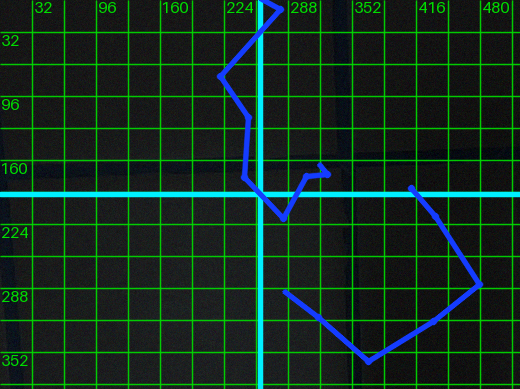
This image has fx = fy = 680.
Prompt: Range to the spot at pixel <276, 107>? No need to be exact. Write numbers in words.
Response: forty-six centimetres

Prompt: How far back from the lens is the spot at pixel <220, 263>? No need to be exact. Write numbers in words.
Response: forty-eight centimetres

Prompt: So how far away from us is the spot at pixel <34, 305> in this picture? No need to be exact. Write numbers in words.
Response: forty-nine centimetres

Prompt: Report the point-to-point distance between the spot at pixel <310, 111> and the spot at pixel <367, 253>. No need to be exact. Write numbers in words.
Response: ten centimetres

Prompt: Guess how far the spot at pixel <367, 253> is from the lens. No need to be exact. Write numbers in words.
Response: forty-six centimetres

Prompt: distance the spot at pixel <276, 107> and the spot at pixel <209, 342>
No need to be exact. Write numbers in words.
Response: seventeen centimetres

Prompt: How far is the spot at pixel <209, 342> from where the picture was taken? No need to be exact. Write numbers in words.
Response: forty-eight centimetres

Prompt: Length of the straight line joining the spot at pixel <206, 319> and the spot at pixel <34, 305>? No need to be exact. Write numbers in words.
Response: twelve centimetres

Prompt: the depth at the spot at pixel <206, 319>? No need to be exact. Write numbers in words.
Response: forty-eight centimetres

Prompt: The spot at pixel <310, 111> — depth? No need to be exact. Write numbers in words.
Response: forty-six centimetres

